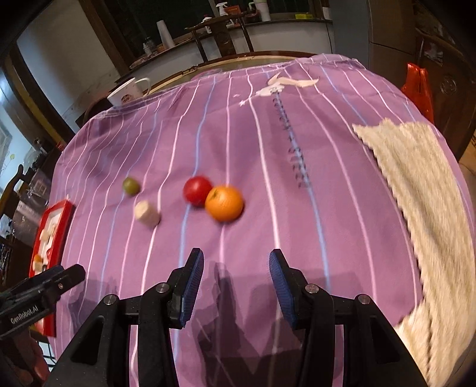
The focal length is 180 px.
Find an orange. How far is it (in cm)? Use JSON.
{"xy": [224, 203], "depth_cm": 15.6}
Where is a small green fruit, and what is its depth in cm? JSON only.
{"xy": [131, 185], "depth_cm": 22.5}
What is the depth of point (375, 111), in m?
0.203
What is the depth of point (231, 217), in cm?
16.1
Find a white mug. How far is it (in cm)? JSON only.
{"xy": [126, 92], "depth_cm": 37.1}
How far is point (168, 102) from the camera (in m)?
0.345
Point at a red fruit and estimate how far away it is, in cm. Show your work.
Pixel: (197, 190)
Edge pixels: (190, 204), (203, 176)
Apparent size = sqrt((203 - 190)^2 + (204 - 176)^2) = 31 px
True size ≈ 3.1 cm
Distance = focal length * true size / apparent size = 180 * 3.1 / 31 = 18.0 cm
